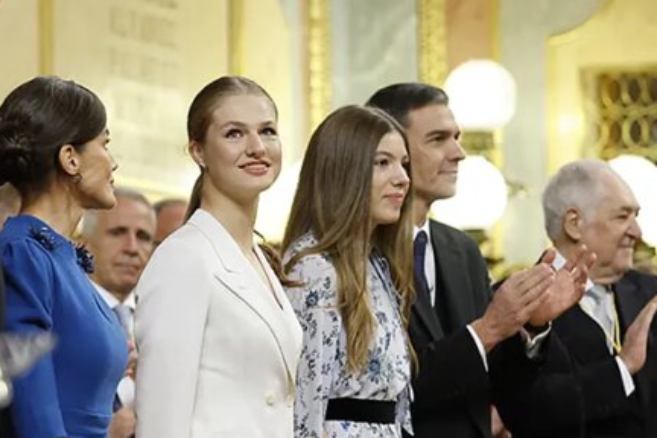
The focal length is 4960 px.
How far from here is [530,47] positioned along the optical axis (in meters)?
24.7

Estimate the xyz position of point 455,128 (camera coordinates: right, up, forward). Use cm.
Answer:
(33, 23, 1275)

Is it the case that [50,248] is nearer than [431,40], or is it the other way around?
[50,248]

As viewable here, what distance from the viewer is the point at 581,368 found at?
1276 centimetres

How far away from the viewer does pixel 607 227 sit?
13.6 m

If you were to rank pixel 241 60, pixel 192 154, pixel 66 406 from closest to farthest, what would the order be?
pixel 66 406 < pixel 192 154 < pixel 241 60

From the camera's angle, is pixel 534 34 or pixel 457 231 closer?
pixel 457 231

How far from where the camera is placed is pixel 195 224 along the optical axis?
9864mm

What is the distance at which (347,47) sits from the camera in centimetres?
2490

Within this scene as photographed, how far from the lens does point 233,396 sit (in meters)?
9.55

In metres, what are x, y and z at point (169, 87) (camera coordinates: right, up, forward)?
(-0.67, 0.56, 20.94)

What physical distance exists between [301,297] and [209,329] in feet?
3.68

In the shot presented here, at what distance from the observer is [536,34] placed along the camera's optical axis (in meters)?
24.7

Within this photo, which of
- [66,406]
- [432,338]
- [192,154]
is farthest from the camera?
[432,338]

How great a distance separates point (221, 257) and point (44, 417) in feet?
5.05

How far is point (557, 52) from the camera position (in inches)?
969

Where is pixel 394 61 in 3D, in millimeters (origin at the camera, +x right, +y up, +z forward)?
(330, 785, 24783)

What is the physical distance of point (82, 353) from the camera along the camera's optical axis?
866 centimetres

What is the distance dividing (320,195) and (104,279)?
3893 millimetres

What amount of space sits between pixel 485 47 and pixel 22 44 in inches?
254

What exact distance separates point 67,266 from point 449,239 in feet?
12.9

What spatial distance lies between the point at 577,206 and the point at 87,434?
5093 millimetres
